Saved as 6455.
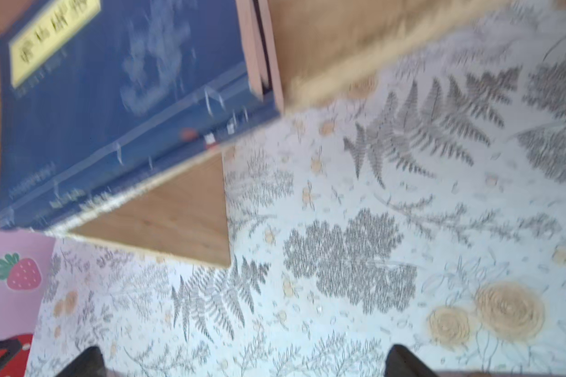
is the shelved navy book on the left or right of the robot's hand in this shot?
left

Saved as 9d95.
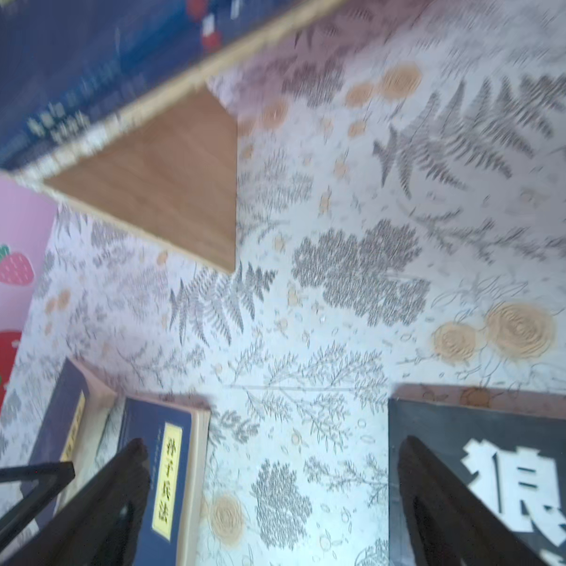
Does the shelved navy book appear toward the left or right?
left

